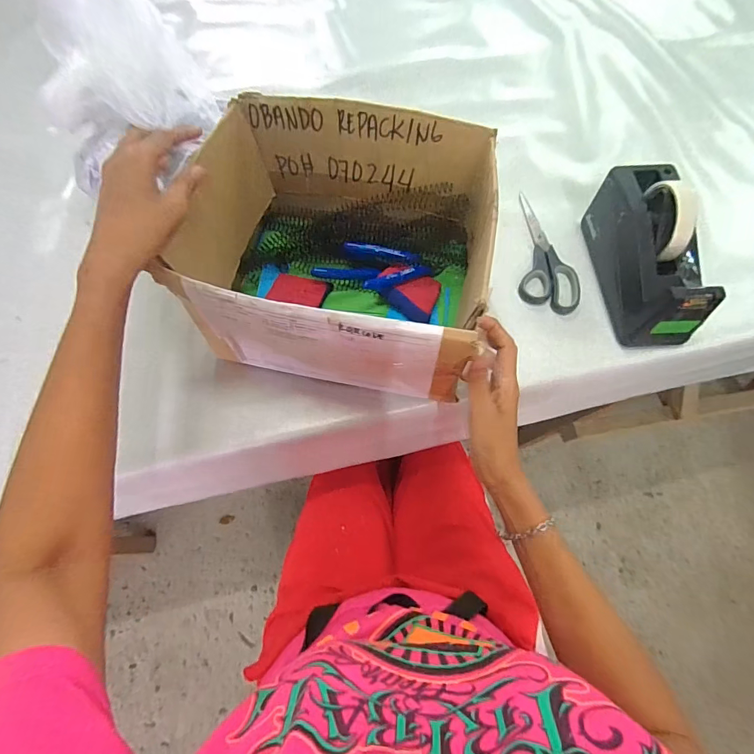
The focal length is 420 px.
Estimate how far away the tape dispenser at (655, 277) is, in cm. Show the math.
Endpoints: (624, 166), (679, 345)
Physical size ≈ 22.2 cm
Apparent size = sqrt((679 - 624)^2 + (345 - 166)^2) = 187 px
Depth = focal length * physical size / apparent size = 420 * 22.2 / 187 = 49.9 cm
